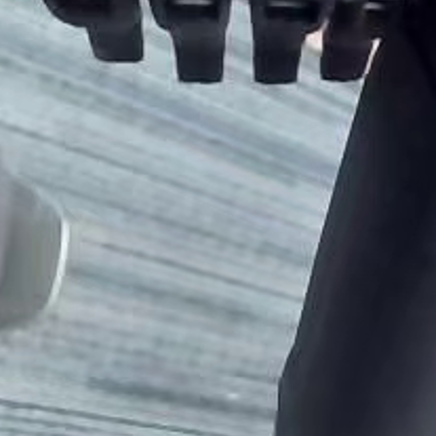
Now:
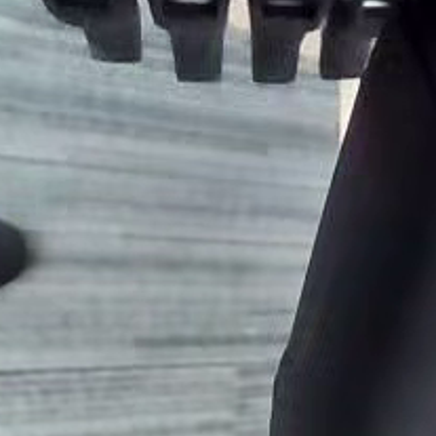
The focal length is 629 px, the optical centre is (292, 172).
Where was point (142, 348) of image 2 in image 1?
[95, 391]
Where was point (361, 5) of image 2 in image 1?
on the gripper
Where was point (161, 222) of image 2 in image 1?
[155, 238]
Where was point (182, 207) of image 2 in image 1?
[184, 226]
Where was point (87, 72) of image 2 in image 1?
hidden
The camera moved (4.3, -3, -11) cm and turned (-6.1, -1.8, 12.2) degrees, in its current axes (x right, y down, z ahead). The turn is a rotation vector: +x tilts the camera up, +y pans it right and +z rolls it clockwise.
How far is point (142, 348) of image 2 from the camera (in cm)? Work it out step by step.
Same point in image 1: (95, 391)
Lens distortion: small
With the camera's turn undone = (95, 391) rotated by (6.1, 1.8, -12.2) degrees = (164, 350)
Disparity in x = 164 - 142 = 22 px
Pixels from centre = 164 - 292 = -128 px
Depth = (focal length · move right - pixels from centre · move ahead) / disparity = (629 · 4.3 - (-128) · (-11)) / 22 = (2704.7 - 1408) / 22 = 1296.7 / 22 = 58.9 cm
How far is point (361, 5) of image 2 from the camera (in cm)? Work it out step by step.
Same point in image 1: it moves with the camera, so can't triangulate
Depth by eye ≈ 11.3 cm
